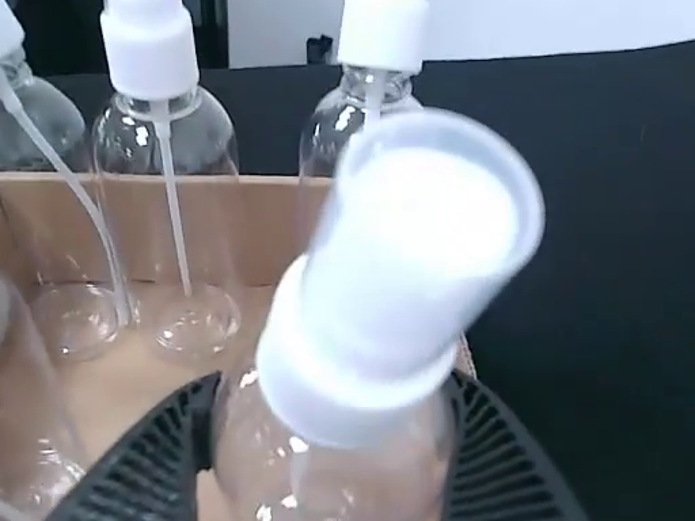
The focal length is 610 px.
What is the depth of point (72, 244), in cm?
19.8
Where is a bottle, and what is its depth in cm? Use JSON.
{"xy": [163, 128], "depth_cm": 16.3}
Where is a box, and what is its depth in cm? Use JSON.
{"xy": [111, 390], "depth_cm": 21.4}
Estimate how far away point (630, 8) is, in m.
0.557
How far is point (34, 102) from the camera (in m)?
0.163
